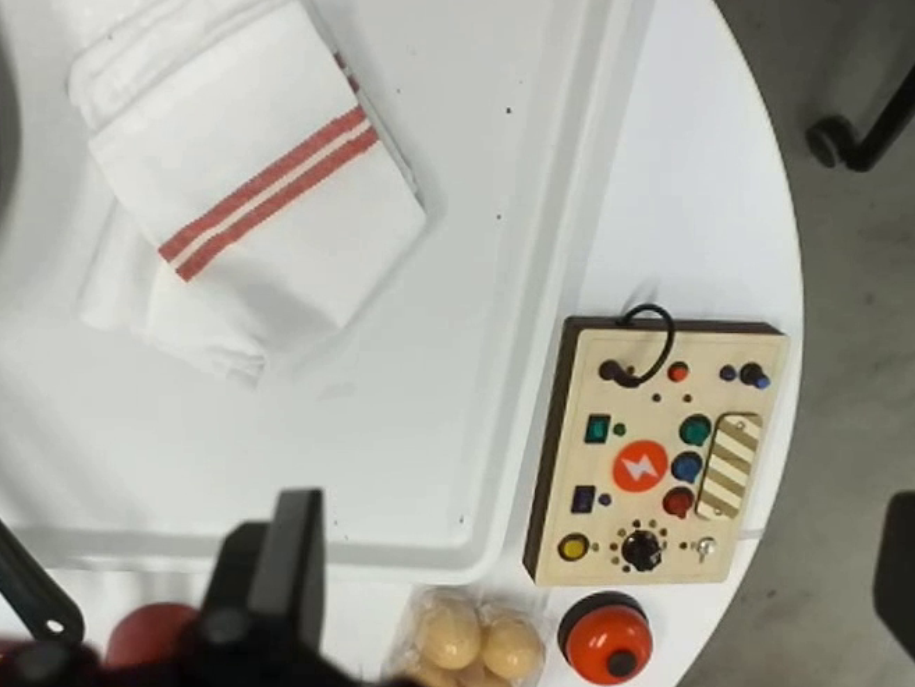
[request] Pushing it toward the image centre, which direction does the cloth @ (265, 223) go: left or right?
[reply] Right
[request] To centre the wooden button board @ (648, 457) by extending the frame, which side should I extend, left or right?
[reply] Right
[request] Assuming grippers parked at each side edge of the image and the closer one picks things up, will the right gripper pick up the cloth @ (265, 223)?
[reply] No
